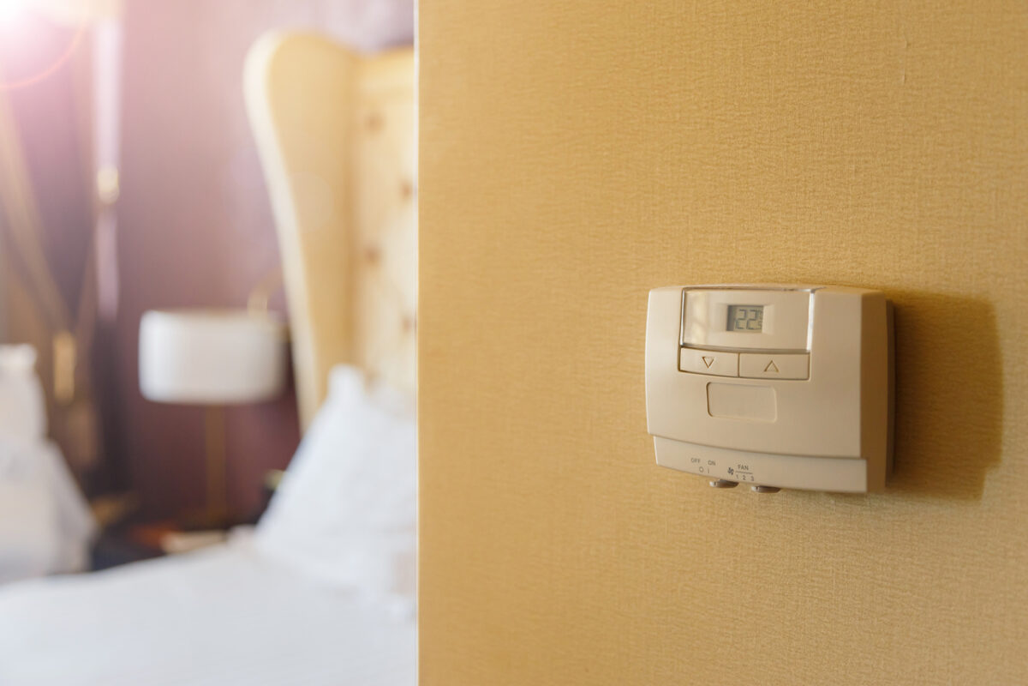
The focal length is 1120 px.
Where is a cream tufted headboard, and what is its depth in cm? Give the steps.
Pixel: (340, 202)
Endpoints: (322, 36), (365, 370)
Size in the image = sqrt((365 - 322)^2 + (370 - 36)^2) = 337 px
Physical size: about 79.5 cm
Depth = focal length * physical size / size in the image = 1120 * 79.5 / 337 = 264.2 cm
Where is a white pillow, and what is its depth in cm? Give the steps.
Pixel: (350, 491)
Endpoints: (340, 582), (361, 372)
Size in the image = sqrt((361 - 340)^2 + (582 - 372)^2) = 211 px
Physical size: about 43.6 cm
Depth = focal length * physical size / size in the image = 1120 * 43.6 / 211 = 231.4 cm
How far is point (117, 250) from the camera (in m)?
3.588
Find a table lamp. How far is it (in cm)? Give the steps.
Pixel: (212, 372)
Endpoints: (206, 310), (223, 525)
Size in the image = sqrt((223 - 206)^2 + (525 - 310)^2) = 216 px
Physical size: about 53.3 cm
Depth = focal length * physical size / size in the image = 1120 * 53.3 / 216 = 276.4 cm
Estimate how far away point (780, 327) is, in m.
0.997
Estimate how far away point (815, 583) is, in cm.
102.0
